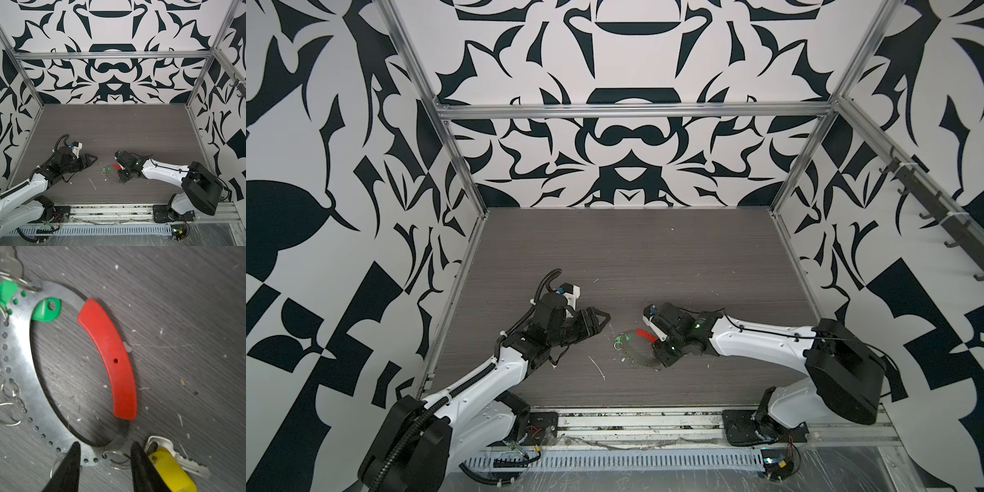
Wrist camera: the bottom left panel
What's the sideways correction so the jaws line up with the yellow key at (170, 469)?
0.047 meters to the right.

